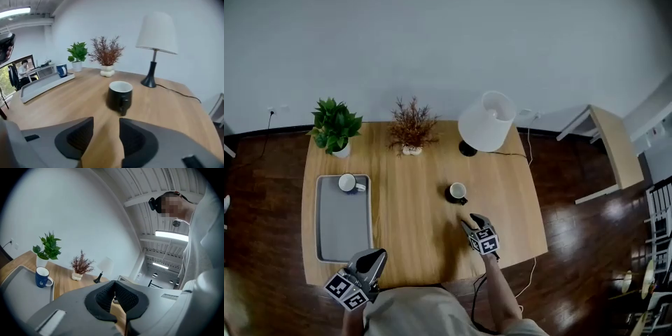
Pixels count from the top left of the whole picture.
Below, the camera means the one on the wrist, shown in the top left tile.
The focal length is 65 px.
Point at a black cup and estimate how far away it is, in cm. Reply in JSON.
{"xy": [120, 95], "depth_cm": 17.0}
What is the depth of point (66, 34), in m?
1.399
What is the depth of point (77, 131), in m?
0.067
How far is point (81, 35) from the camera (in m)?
1.170
